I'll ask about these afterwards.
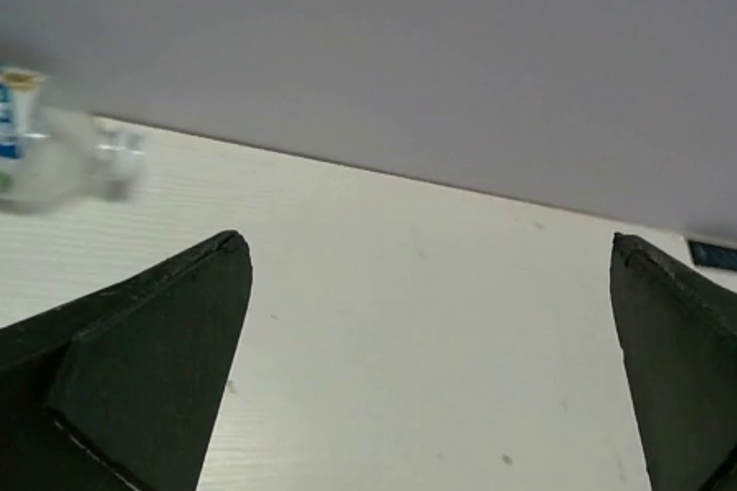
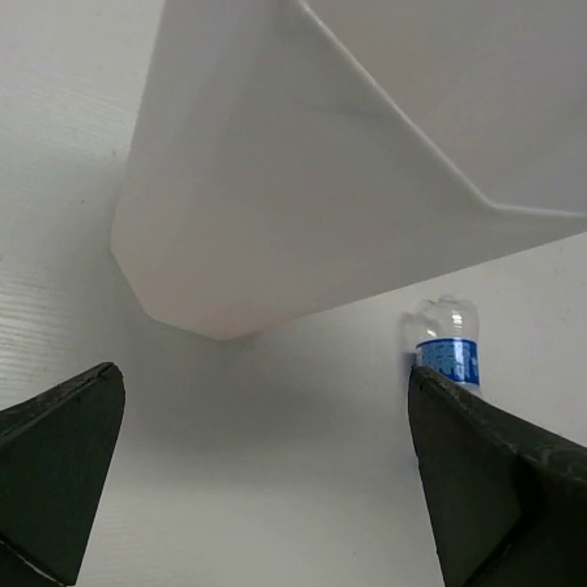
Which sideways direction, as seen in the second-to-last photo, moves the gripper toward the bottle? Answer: Left
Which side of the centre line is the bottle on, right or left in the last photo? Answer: Right
